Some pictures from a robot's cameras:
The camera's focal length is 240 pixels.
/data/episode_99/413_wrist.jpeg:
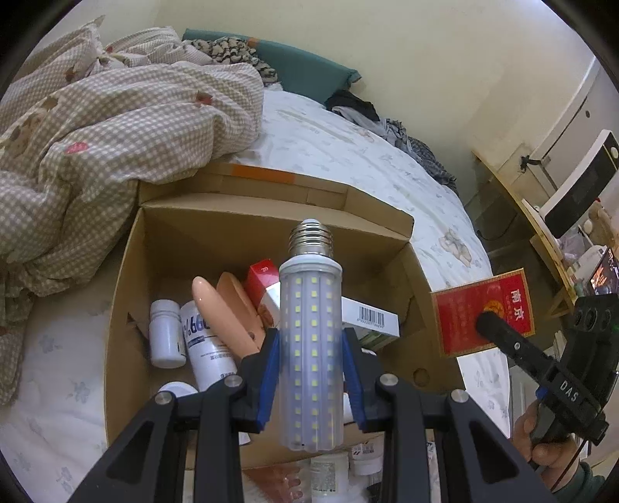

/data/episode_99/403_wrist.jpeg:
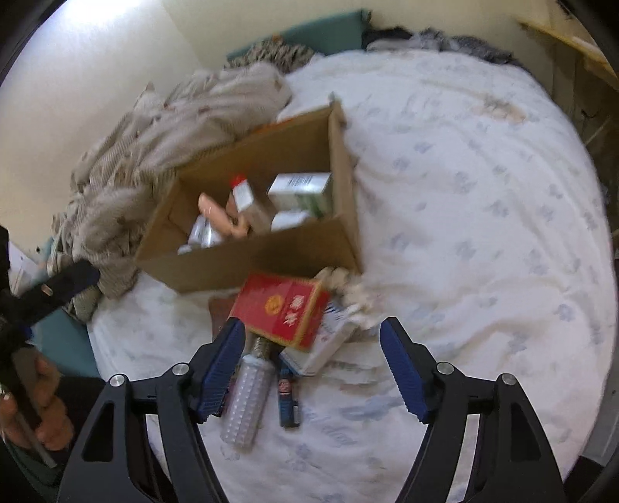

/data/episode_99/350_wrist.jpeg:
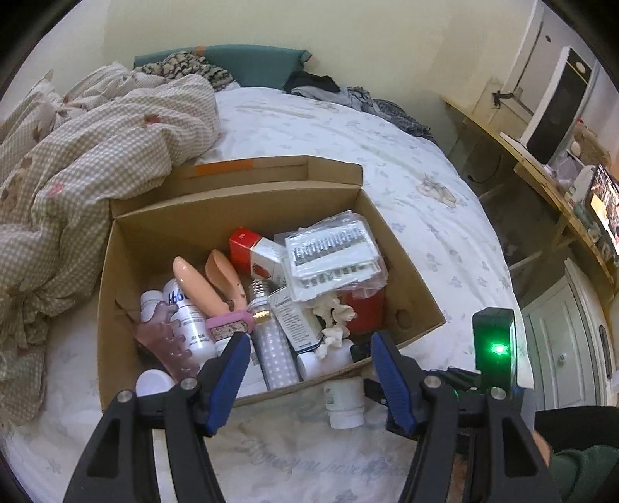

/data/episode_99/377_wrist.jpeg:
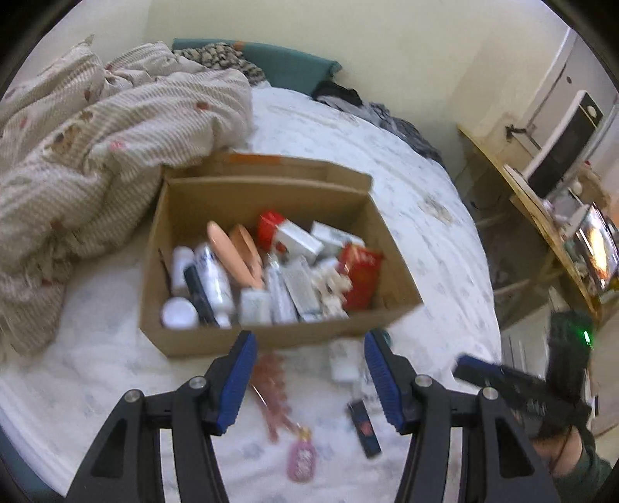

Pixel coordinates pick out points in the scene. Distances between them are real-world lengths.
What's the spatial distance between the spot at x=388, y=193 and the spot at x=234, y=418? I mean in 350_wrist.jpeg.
45.8 centimetres
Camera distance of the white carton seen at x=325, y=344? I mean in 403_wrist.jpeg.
18.1 centimetres
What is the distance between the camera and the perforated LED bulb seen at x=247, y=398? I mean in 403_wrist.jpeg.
19.0 centimetres
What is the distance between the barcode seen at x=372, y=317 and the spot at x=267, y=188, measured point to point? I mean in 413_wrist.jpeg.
25.0 centimetres
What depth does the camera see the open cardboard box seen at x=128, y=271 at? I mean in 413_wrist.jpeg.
13.0 centimetres
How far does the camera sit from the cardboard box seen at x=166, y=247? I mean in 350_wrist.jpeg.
22.8 centimetres
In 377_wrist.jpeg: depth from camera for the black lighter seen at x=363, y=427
22.8 centimetres
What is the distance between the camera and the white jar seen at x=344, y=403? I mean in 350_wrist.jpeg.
19.9 centimetres
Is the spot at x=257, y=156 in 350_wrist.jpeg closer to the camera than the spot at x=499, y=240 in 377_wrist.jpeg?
Yes
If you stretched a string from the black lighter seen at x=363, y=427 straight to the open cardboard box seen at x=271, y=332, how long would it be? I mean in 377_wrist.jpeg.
16.2 centimetres
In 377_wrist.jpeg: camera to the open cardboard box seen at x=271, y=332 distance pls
19.6 centimetres
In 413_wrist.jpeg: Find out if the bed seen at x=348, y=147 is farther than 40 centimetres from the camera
Yes
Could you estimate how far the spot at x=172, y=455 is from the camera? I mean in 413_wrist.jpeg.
4.5 centimetres
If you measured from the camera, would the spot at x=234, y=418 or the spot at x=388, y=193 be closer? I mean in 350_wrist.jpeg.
The spot at x=234, y=418
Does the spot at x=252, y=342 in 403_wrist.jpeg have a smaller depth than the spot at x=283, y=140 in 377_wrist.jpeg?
Yes
